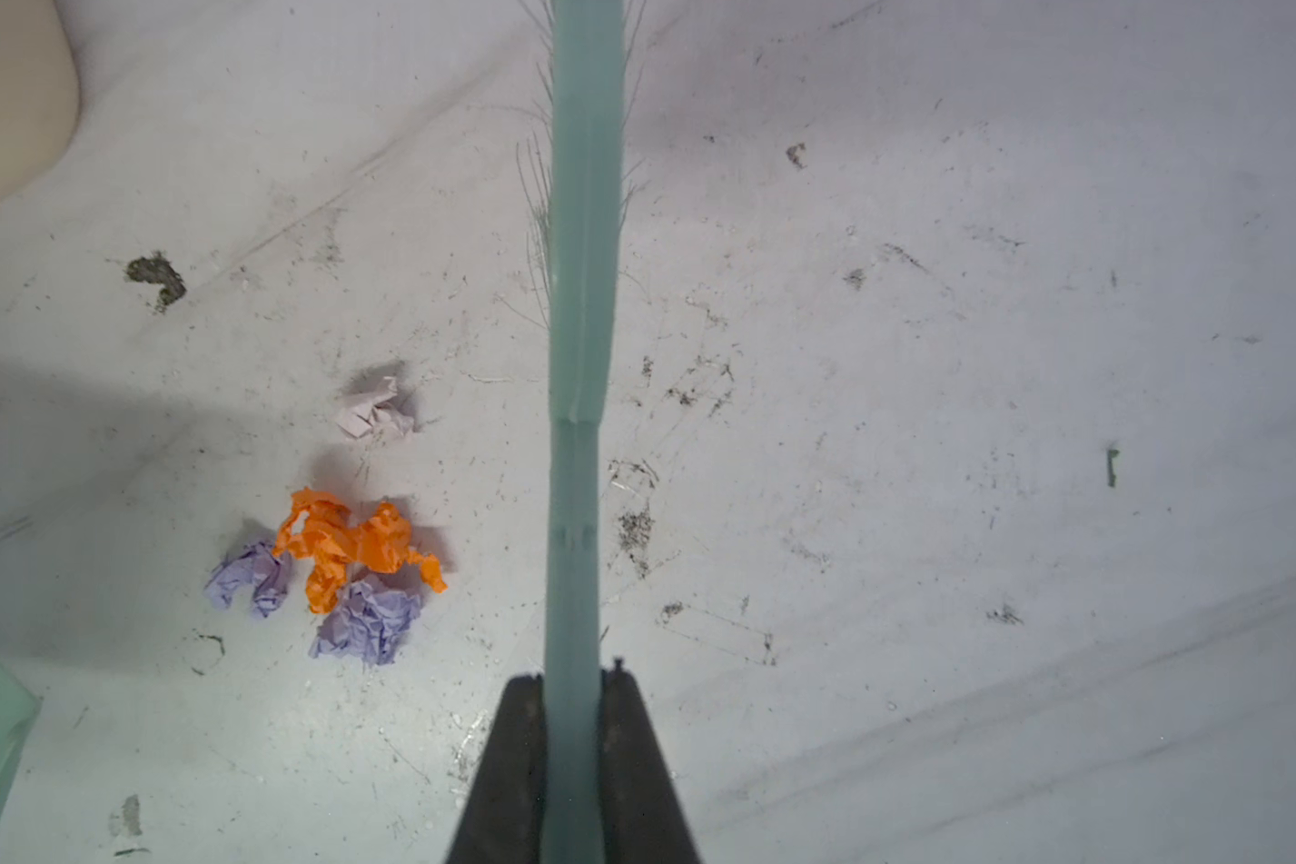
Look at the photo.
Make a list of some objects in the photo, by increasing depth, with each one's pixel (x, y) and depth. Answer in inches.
1. orange crumpled paper: [317, 528]; 10.4 in
2. purple crumpled paper: [370, 619]; 10.6 in
3. white crumpled paper: [375, 414]; 10.8 in
4. purple crumpled paper: [255, 566]; 10.9 in

